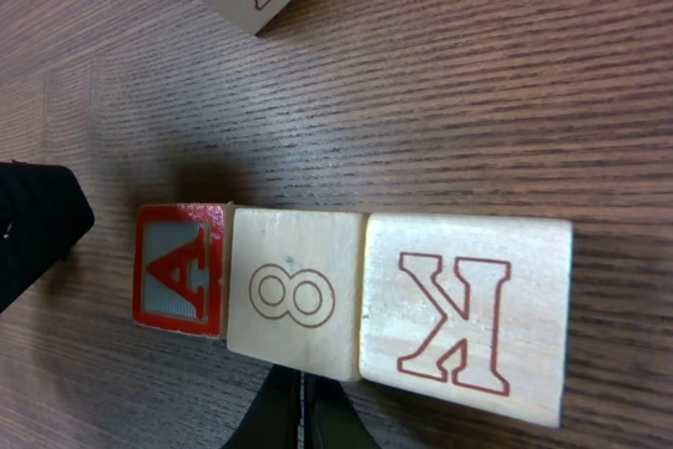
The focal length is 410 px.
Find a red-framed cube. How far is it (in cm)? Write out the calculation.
Location: (182, 236)
Edge pixels: (177, 331), (185, 204)
Size in pixels = sqrt((185 - 177)^2 + (331 - 204)^2) = 127 px
Physical size: about 2.9 cm
Depth = focal length * physical size / size in pixels = 410 * 2.9 / 127 = 9.4 cm
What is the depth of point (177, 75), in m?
0.137
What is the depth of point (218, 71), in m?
0.127
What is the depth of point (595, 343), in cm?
7.6
